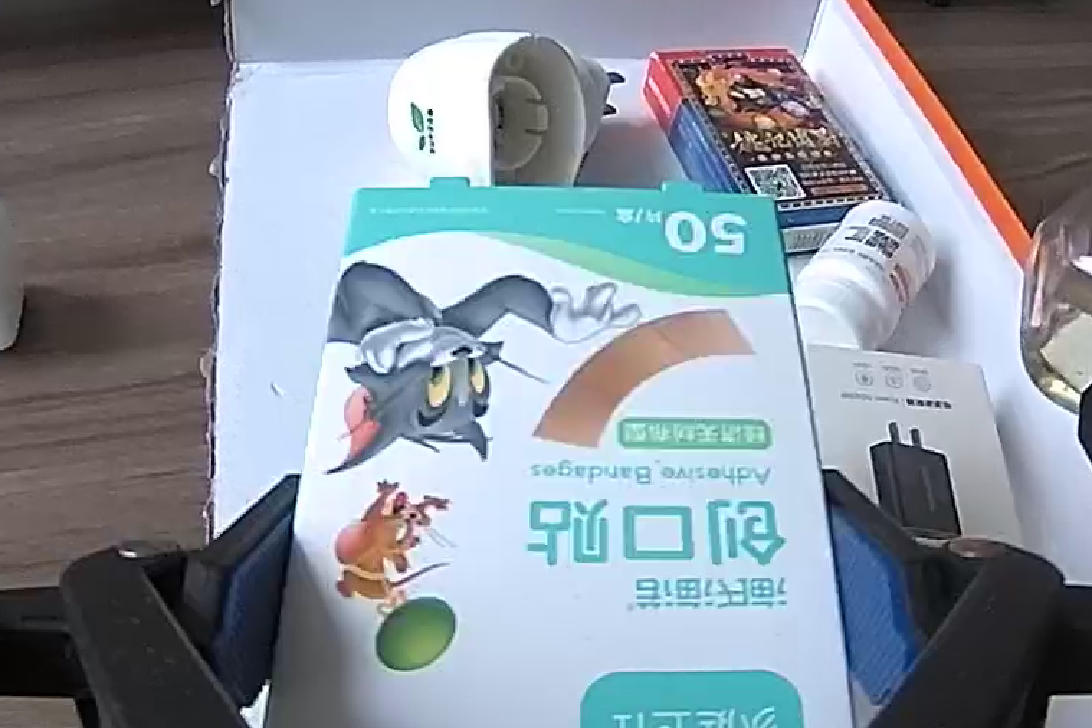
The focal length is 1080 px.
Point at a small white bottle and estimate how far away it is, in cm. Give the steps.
Location: (872, 269)
Edge pixels: (816, 252), (905, 308)
Apparent span = √((905 - 816)² + (308 - 252)²) = 105 px
Physical span ≈ 3.0 cm
Depth = focal length · physical span / apparent span = 1080 · 3.0 / 105 = 30.9 cm
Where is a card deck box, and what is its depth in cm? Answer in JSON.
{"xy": [750, 125], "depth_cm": 35.5}
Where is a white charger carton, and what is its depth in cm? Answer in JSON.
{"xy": [922, 449], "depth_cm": 25.6}
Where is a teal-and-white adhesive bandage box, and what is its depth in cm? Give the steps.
Location: (570, 420)
Edge pixels: (299, 491), (820, 499)
Apparent span = √((820 - 299)² + (499 - 491)²) = 521 px
Physical span ≈ 6.5 cm
Depth = focal length · physical span / apparent span = 1080 · 6.5 / 521 = 13.5 cm
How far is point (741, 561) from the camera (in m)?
0.123
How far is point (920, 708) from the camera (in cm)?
7.2
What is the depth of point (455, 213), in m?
0.162
